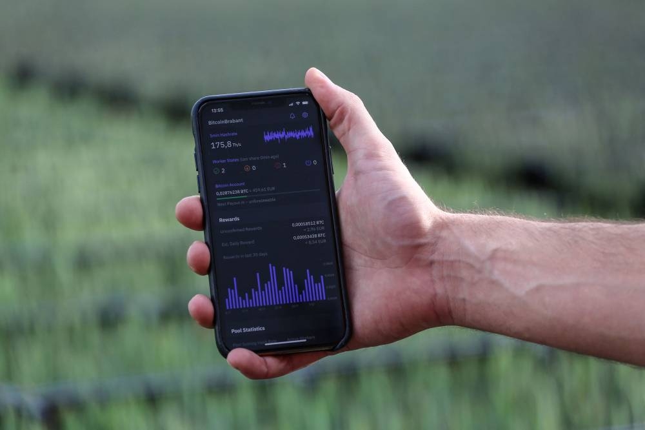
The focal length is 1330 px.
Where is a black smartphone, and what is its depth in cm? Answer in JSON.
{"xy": [271, 222], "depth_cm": 74.4}
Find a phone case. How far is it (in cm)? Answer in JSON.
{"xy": [208, 217], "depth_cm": 74.2}
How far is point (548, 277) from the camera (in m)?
0.677
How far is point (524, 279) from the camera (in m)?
0.686
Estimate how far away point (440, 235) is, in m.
0.728
